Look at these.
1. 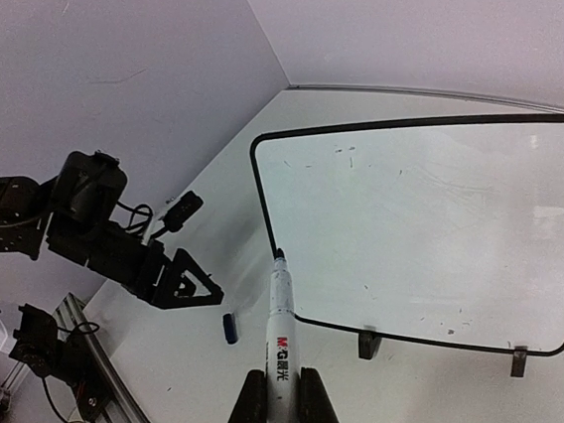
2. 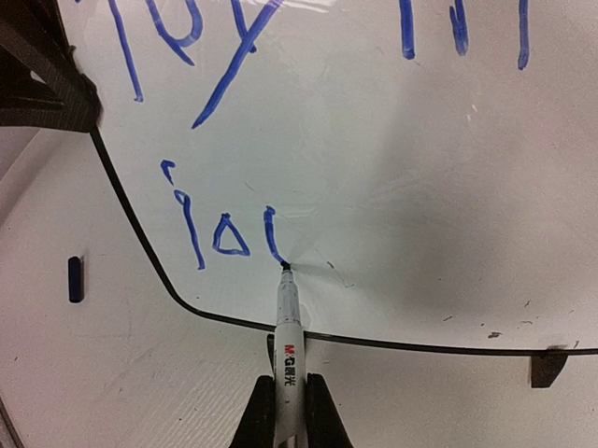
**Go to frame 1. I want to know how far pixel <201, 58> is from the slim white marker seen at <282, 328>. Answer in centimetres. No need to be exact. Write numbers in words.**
Seventy-two centimetres.

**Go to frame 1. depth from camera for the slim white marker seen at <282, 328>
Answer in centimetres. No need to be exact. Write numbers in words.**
Ten centimetres.

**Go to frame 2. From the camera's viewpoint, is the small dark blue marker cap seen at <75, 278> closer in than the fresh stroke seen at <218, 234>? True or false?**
False.

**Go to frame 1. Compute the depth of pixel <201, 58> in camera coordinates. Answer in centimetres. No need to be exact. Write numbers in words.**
Sixty-nine centimetres.

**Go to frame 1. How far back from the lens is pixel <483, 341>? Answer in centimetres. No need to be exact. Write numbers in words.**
Twenty-seven centimetres.

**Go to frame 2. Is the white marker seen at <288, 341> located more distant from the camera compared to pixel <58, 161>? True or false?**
False.

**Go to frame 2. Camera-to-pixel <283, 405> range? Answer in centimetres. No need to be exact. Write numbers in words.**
Eight centimetres.

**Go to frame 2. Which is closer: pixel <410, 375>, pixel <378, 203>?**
Pixel <378, 203>.

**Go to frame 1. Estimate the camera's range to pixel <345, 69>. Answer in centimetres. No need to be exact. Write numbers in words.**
Seventy-three centimetres.

